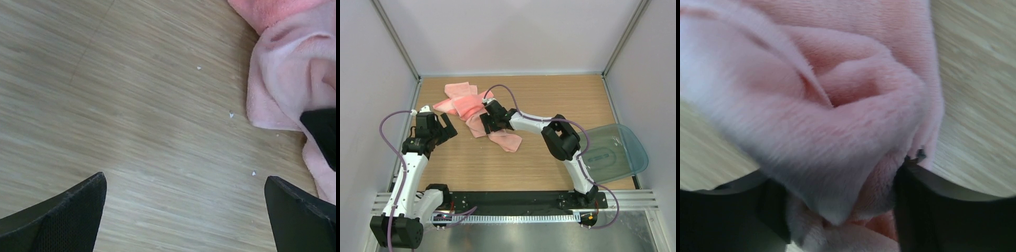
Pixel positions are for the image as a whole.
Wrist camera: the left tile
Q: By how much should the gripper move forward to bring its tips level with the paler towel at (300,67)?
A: Approximately 6.3 inches.
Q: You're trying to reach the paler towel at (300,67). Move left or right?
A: Right.
